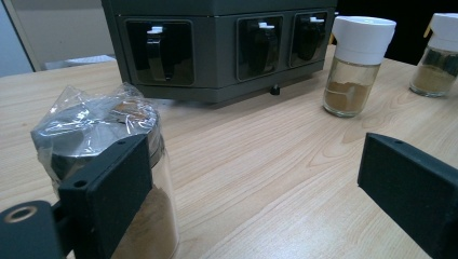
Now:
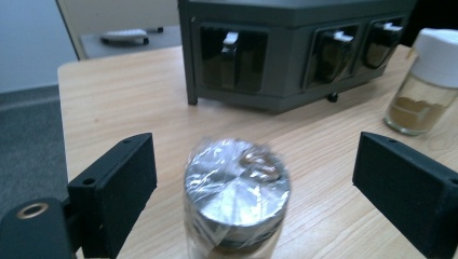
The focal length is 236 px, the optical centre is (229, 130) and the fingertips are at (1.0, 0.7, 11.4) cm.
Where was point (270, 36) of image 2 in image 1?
[193, 26]
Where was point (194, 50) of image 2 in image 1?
[125, 46]
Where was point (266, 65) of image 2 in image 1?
[194, 56]
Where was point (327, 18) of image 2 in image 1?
[249, 10]
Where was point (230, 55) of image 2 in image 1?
[155, 46]
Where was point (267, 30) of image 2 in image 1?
[189, 21]
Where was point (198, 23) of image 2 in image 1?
[123, 17]
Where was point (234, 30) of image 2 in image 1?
[159, 23]
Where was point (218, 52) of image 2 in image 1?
[145, 45]
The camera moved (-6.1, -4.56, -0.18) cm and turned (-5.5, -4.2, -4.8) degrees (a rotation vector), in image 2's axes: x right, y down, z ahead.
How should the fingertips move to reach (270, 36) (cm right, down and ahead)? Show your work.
Match in image 1: (193, 26)
Lens distortion: small
With the camera's turn undone = (193, 26) rotated by (5.5, 4.2, 4.8) degrees = (219, -4)
Parallax in x = 219 - 270 = -51 px
Pixels from centre = 219 - 229 = -10 px
Depth = (focal length * move right - pixels from centre * move ahead) / parallax = (236 * (-6.1) - (-10) * (-0.18)) / (-51) = (-1439.6 - 1.8) / (-51) = -1441.4 / (-51) = 28.3 cm
Right of the camera = (x - centre x) * depth / focal length = (270 - 229) * 28.3 / 236 = 4.9 cm
Down from the camera = (y - centre y) * depth / focal length = (36 - 130) * 28.3 / 236 = -11.3 cm
From the fingertips = (right, down, depth) - fingertips = (4.9, -11.3, 28.3) - (1.0, 0.7, 11.4) = (3.9, -12.0, 16.9) cm
Between the fingers? no
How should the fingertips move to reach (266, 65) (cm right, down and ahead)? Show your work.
Match in image 1: (194, 56)
Lens distortion: small
With the camera's turn undone = (194, 56) rotated by (5.5, 4.2, 4.8) degrees = (218, 29)
Parallax in x = 218 - 266 = -48 px
Pixels from centre = 218 - 229 = -11 px
Depth = (focal length * move right - pixels from centre * move ahead) / parallax = (236 * (-6.1) - (-11) * (-0.18)) / (-48) = (-1439.6 - 1.98) / (-48) = -1441.58 / (-48) = 30.0 cm
Right of the camera = (x - centre x) * depth / focal length = (266 - 229) * 30.0 / 236 = 4.7 cm
Down from the camera = (y - centre y) * depth / focal length = (65 - 130) * 30.0 / 236 = -8.3 cm
From the fingertips = (right, down, depth) - fingertips = (4.7, -8.3, 30.0) - (1.0, 0.7, 11.4) = (3.7, -9.0, 18.6) cm
Between the fingers? no
